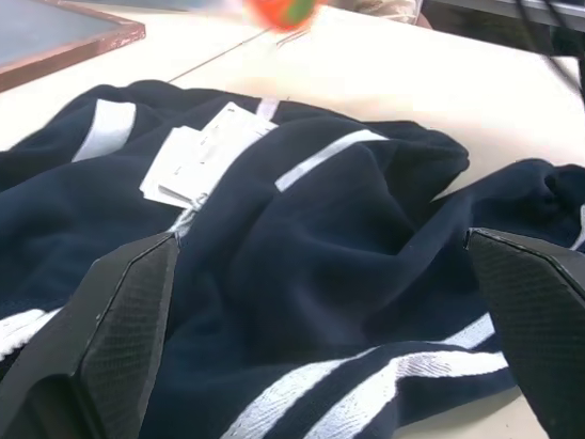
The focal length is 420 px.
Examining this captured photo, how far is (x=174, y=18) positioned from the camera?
1.783 feet

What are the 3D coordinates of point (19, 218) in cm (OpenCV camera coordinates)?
(-12.0, 0.0, 17.9)

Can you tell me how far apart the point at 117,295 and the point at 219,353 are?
0.296 feet

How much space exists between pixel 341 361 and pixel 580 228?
0.165 meters

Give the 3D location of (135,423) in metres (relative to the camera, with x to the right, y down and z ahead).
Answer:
(-0.027, 0.035, 0.072)

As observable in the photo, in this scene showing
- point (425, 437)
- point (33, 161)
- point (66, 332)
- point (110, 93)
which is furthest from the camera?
point (110, 93)

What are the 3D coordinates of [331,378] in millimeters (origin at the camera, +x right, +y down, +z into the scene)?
(11, 47, 125)

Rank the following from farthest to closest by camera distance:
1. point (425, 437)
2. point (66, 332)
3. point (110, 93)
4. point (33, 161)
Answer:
point (110, 93) → point (33, 161) → point (425, 437) → point (66, 332)

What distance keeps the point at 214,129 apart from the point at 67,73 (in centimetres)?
23.9

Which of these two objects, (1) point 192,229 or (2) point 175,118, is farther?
(2) point 175,118

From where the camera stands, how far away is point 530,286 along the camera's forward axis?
0.267ft

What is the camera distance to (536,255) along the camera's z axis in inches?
3.15

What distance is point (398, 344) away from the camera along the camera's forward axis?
139mm

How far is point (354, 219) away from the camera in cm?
21.0

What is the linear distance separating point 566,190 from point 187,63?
37.0cm

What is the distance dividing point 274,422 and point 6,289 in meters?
0.123

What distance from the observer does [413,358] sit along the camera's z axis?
0.139 meters

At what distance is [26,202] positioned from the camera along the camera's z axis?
18.4 centimetres

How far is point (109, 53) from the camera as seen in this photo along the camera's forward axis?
443mm

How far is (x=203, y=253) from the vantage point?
0.181 meters

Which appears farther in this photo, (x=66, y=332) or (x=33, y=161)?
(x=33, y=161)

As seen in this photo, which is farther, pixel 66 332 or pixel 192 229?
pixel 192 229
